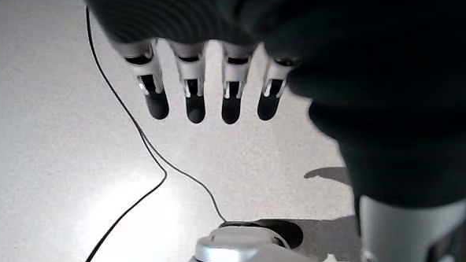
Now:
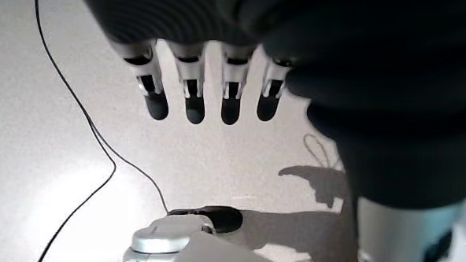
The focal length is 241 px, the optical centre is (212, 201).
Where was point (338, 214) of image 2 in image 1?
hidden
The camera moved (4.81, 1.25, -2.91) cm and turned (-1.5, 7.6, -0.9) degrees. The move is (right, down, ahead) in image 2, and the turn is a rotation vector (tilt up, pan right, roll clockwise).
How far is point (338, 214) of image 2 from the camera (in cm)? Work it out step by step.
Match in image 1: hidden, so can't triangulate
Depth ≈ 55.4 cm
